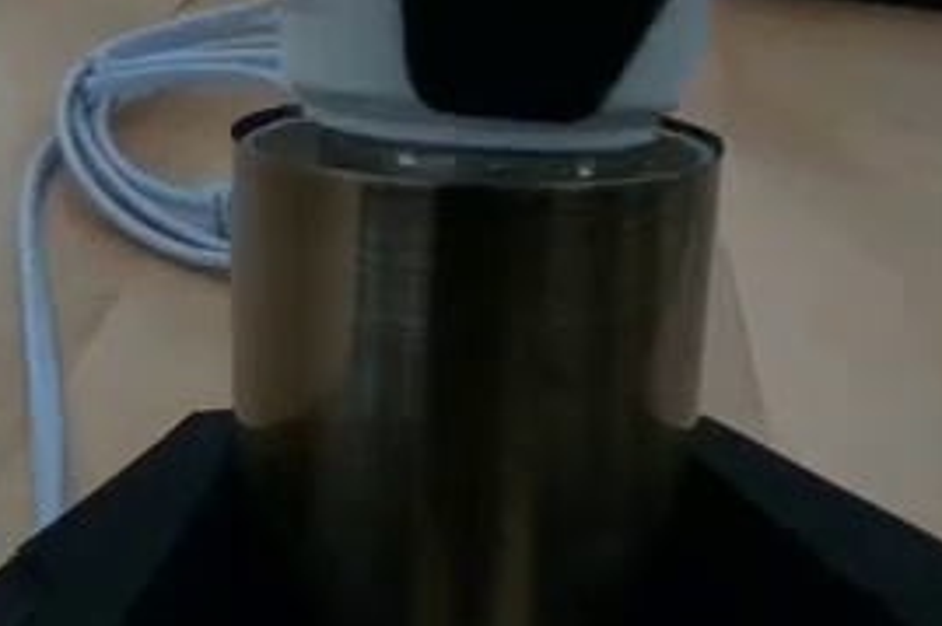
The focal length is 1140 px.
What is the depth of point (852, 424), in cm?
21.5
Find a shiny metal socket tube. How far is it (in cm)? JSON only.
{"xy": [471, 285], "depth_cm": 7.5}
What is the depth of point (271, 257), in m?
0.082
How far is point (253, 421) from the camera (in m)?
0.090
